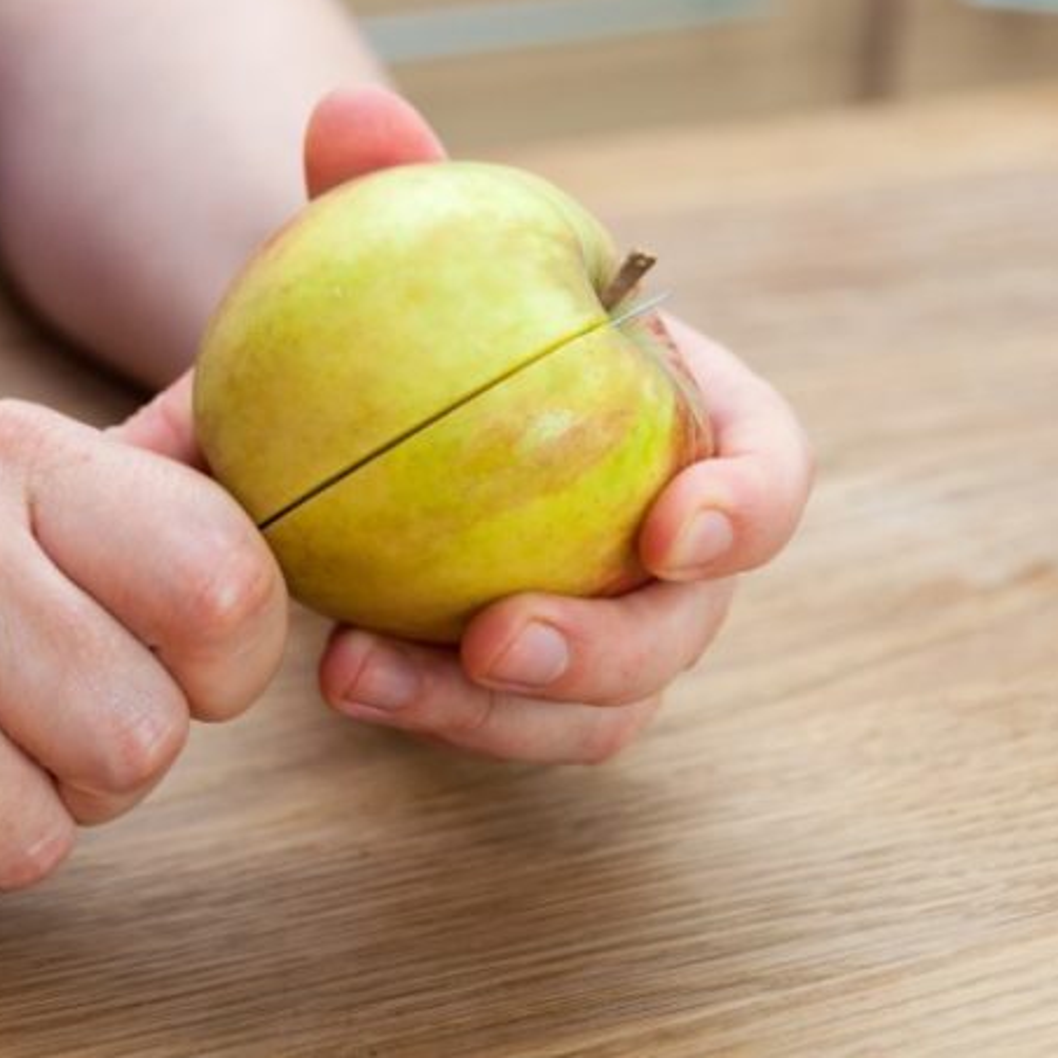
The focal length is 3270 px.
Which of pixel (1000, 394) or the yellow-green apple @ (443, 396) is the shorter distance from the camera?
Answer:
yellow-green apple @ (443, 396)
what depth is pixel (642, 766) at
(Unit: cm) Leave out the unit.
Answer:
54
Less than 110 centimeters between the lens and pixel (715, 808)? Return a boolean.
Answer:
true
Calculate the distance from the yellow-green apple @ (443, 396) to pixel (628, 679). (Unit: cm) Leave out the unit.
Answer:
6
